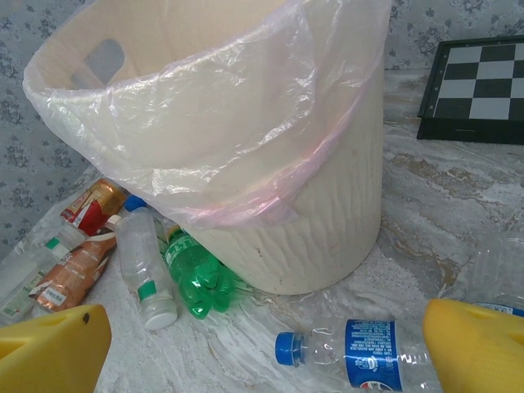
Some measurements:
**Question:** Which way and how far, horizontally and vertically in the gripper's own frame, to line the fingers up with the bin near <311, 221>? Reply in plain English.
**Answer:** The sideways and vertical offset from the gripper's axis to the bin near <311, 221> is 3.7 cm right and 5.2 cm down.

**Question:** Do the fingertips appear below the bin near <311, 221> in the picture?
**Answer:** Yes.

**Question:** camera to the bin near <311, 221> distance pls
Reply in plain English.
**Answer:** Looking through the camera, the bin near <311, 221> is about 24.9 cm away.

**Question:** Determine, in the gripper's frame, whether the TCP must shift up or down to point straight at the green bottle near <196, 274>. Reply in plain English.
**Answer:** In the gripper's own frame, pointing straight at the green bottle near <196, 274> requires the gripper to move down.

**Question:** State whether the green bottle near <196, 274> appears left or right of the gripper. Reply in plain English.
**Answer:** For alignment with the green bottle near <196, 274>, the direction of travel is left.

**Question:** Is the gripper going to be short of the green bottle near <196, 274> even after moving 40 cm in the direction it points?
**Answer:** no

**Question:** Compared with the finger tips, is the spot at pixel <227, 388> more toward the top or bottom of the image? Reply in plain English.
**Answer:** The spot at pixel <227, 388> is nearer the bottom of the image than the finger tips.

